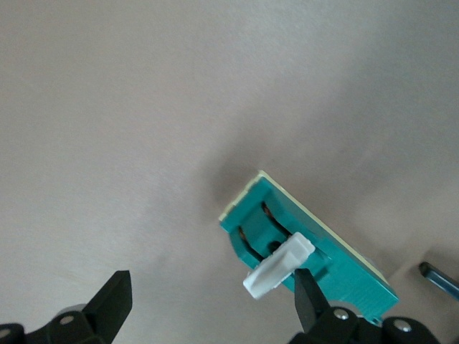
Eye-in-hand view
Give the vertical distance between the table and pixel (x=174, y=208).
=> 0.0 cm
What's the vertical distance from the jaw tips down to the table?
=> 4.8 cm
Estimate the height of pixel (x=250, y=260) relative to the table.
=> 4.7 cm
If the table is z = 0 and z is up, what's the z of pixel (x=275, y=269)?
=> 5.8 cm
